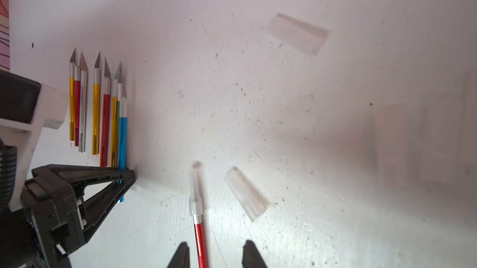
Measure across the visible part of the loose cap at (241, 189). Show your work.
Physical span ≈ 4.2 cm
Endpoints: (228, 172), (261, 214)
Span in pixels = √((261 - 228)² + (214 - 172)²) = 53 px
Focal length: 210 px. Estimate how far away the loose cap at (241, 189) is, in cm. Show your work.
Depth = focal length · physical span / span in pixels = 210 · 4.2 / 53 = 16.6 cm
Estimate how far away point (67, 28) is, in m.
0.34
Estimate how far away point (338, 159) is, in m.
0.14
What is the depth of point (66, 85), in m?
0.35
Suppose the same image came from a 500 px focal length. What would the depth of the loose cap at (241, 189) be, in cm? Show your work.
Depth = focal length · physical span / span in pixels = 500 · 4.2 / 53 = 39.6 cm
